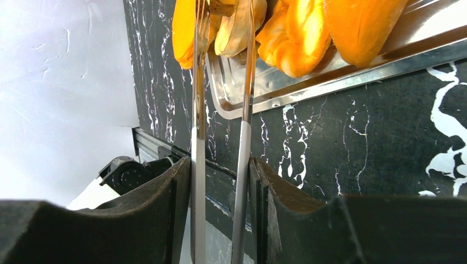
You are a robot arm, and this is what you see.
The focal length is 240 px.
How far do the arm's fingertips sit from the metal tray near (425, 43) in centimeters?
Answer: I estimate 15.5 cm.
